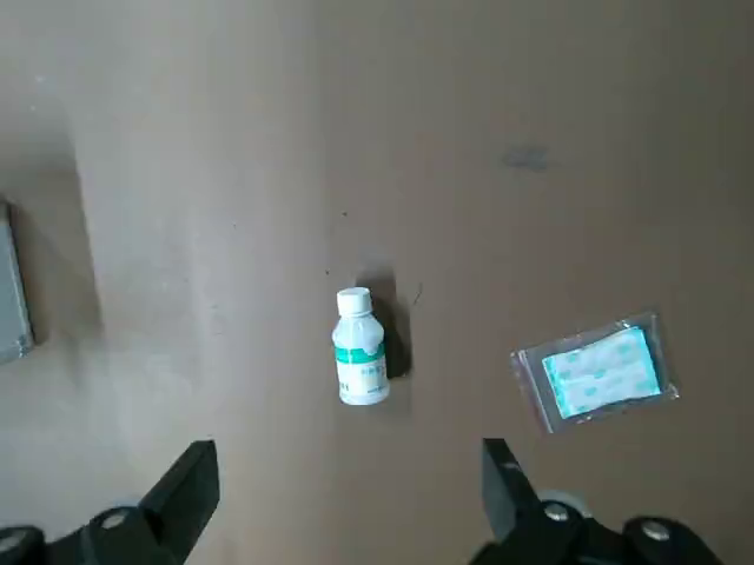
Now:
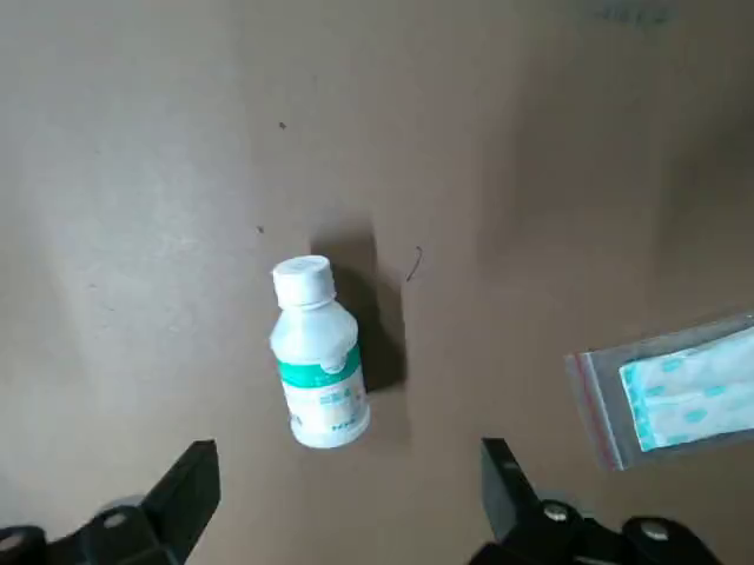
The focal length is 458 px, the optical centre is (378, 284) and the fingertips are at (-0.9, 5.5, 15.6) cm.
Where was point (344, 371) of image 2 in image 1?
[376, 355]
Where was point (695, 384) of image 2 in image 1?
[588, 369]
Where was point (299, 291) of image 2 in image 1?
[353, 305]
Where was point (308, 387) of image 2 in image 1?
[353, 363]
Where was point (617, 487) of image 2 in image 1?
[550, 448]
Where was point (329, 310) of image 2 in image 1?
[368, 318]
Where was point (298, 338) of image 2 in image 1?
[350, 333]
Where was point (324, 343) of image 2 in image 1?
[366, 336]
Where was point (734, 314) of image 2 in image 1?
[608, 322]
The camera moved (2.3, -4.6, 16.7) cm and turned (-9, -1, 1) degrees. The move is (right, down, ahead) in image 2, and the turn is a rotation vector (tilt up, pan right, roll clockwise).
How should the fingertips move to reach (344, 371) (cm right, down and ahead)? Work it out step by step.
Same point in image 1: (376, 355)
Lens distortion: small
With the camera's turn undone = (376, 355) rotated by (9, 1, -1) degrees = (385, 282)
Parallax in y = 282 - 371 = -89 px
Pixels from centre = 282 - 284 = -2 px
Depth = (focal length * move down - pixels from centre * move ahead) / parallax = (458 * (-4.6) - (-2) * 16.7) / (-89) = (-2106.8 - (-33.4)) / (-89) = -2073.4 / (-89) = 23.3 cm
Right of the camera = (x - centre x) * depth / focal length = (344 - 378) * 23.3 / 458 = -1.7 cm
Down from the camera = (y - centre y) * depth / focal length = (371 - 284) * 23.3 / 458 = 4.4 cm
Offset = (right, down, depth) - fingertips = (-1.7, 4.4, 23.3) - (-0.9, 5.5, 15.6) = (-0.8, -1.1, 7.7) cm
Between the fingers? no
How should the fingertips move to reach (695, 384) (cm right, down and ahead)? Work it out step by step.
Same point in image 1: (588, 369)
Lens distortion: small
With the camera's turn undone = (588, 369) rotated by (9, 1, -1) degrees = (595, 293)
Parallax in x = 595 - 695 = -100 px
Pixels from centre = 595 - 378 = 217 px
Depth = (focal length * move right - pixels from centre * move ahead) / parallax = (458 * 2.3 - 217 * 16.7) / (-100) = (1053.4 - 3623.9) / (-100) = -2570.5 / (-100) = 25.7 cm
Right of the camera ~ 18.0 cm
Down from the camera ~ 5.7 cm
Offset = (right, down, depth) - fingertips = (18.0, 5.7, 25.7) - (-0.9, 5.5, 15.6) = (18.9, 0.2, 10.1) cm
Between the fingers? no
